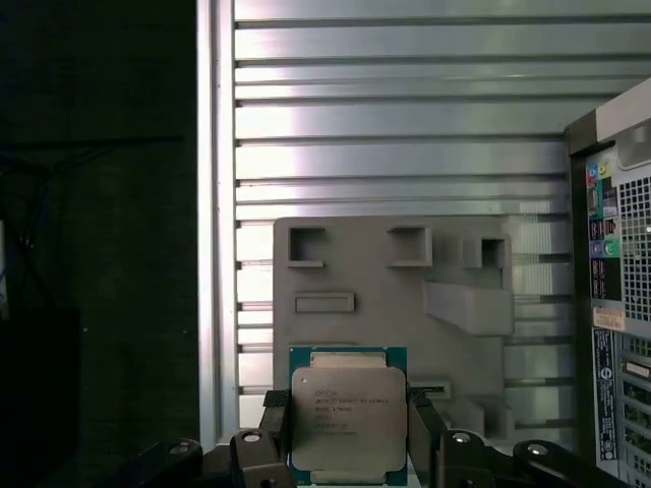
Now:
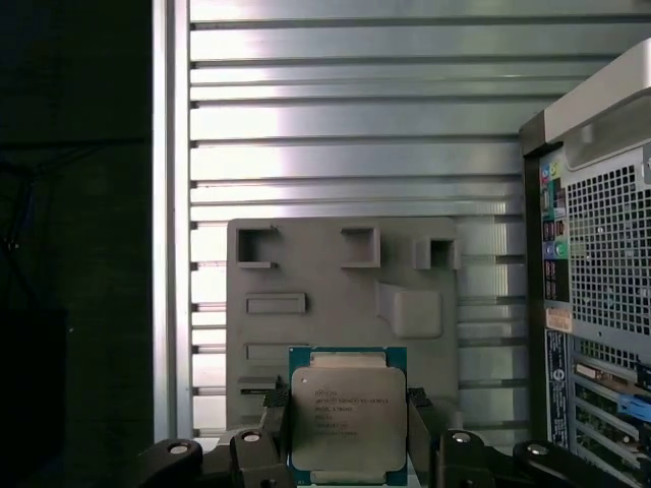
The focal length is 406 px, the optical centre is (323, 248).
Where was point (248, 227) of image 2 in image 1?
[299, 225]
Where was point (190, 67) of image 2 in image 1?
[234, 66]
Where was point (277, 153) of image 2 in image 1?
[322, 151]
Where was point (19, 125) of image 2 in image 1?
[34, 125]
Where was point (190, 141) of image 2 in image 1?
[235, 140]
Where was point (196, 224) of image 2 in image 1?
[240, 223]
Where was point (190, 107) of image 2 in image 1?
[235, 105]
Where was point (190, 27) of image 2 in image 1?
[234, 26]
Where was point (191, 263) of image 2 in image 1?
[237, 262]
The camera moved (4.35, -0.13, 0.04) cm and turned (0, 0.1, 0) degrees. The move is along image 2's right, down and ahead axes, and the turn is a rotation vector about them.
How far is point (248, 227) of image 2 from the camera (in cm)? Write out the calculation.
In image 1: (299, 225)
Lens distortion: small
Corrected for the turn = (299, 225) rotated by (0, -0.1, 0) degrees = (298, 225)
Disparity in x = 298 − 248 = 50 px
Pixels from centre = 298 − 323 = -25 px
Depth = (focal length × move right − pixels from centre × move ahead) / disparity = (406 × 4.35 − (-25) × 0.04) / 50 = (1766.1 − (-1)) / 50 = 1767.1 / 50 = 35.3 cm
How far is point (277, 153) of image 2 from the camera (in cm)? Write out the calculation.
In image 1: (322, 151)
Lens distortion: small
Corrected for the turn = (322, 151) rotated by (0, -0.1, 0) degrees = (321, 151)
Disparity in x = 321 − 277 = 44 px
Pixels from centre = 321 − 323 = -2 px
Depth = (focal length × move right − pixels from centre × move ahead) / disparity = (406 × 4.35 − (-2) × 0.04) / 44 = (1766.1 − (-0.08)) / 44 = 1766.18 / 44 = 40.1 cm
